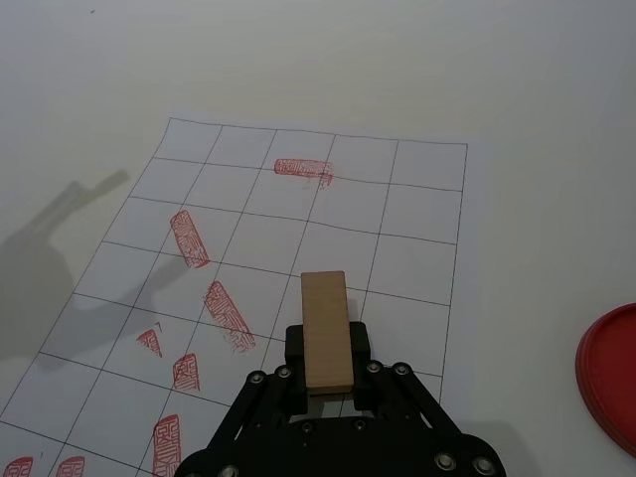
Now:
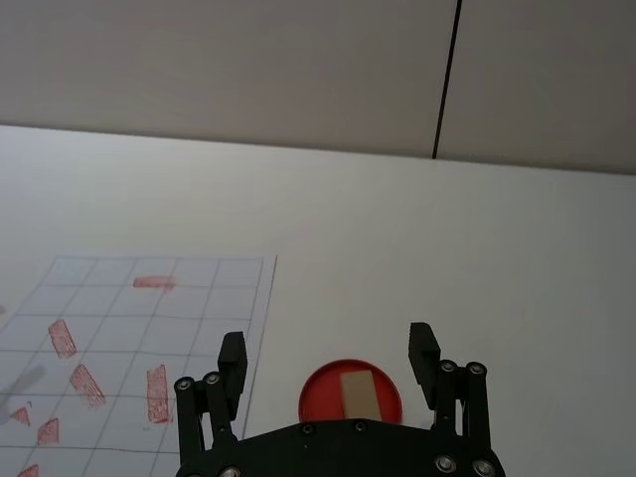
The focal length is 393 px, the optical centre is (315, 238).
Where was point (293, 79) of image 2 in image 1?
out of view
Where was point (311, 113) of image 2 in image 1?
out of view
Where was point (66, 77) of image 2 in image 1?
out of view
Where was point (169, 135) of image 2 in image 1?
out of view
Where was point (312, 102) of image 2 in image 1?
out of view
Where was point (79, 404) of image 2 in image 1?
[219, 340]
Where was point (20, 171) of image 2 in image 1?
out of view
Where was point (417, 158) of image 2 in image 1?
out of view
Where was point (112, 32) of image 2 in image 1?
out of view
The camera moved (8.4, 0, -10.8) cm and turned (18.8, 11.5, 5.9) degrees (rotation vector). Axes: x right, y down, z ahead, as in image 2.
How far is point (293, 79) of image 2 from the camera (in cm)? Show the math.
In image 1: out of view, so can't triangulate
Depth ≈ 44.7 cm
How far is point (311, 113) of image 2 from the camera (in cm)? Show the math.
In image 1: out of view, so can't triangulate
Depth ≈ 47.1 cm
